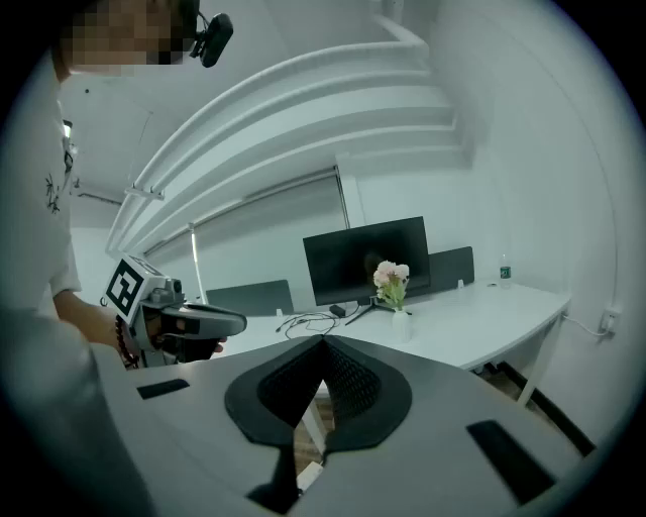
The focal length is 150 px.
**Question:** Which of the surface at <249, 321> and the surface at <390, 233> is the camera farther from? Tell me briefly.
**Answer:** I'd go with the surface at <249, 321>.

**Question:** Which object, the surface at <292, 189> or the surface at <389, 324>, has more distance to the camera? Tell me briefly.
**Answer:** The surface at <292, 189> is deeper.

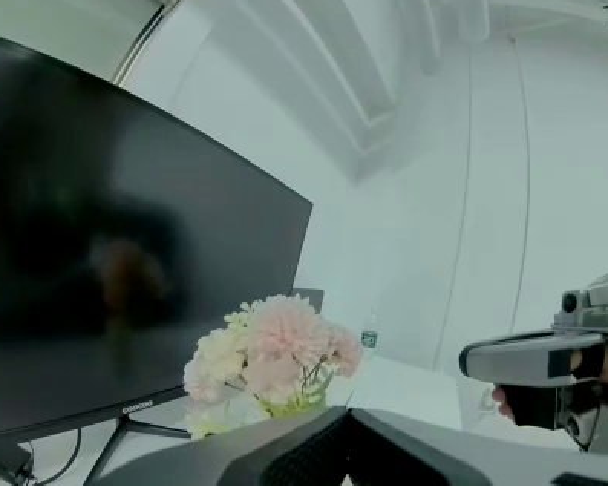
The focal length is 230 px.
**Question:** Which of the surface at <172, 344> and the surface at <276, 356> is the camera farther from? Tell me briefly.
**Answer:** I'd go with the surface at <172, 344>.

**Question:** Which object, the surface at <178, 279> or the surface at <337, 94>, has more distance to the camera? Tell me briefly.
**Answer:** The surface at <337, 94> is deeper.

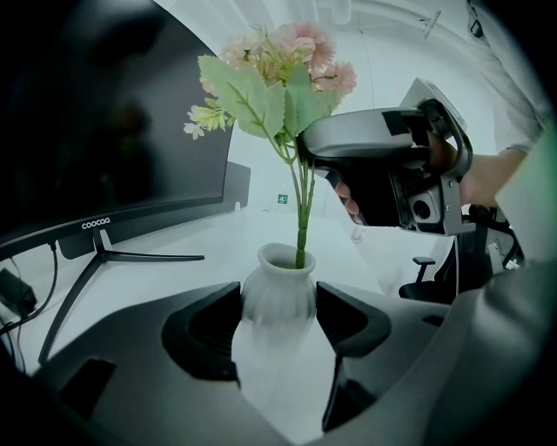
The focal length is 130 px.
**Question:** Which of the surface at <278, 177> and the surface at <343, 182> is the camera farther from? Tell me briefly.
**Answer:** I'd go with the surface at <278, 177>.

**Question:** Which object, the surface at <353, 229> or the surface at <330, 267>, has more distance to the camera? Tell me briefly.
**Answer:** The surface at <353, 229> is deeper.

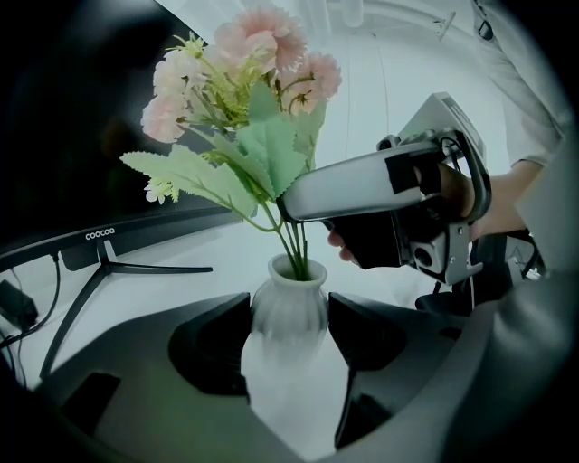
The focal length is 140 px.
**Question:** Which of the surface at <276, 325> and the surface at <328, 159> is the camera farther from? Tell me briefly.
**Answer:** I'd go with the surface at <328, 159>.

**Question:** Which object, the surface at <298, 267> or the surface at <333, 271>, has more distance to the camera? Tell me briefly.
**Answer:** The surface at <333, 271> is deeper.

